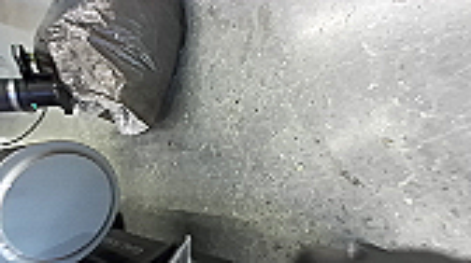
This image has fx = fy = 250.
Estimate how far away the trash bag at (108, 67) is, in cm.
45.0
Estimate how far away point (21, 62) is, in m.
0.459
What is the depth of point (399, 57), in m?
0.311
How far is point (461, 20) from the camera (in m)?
0.278
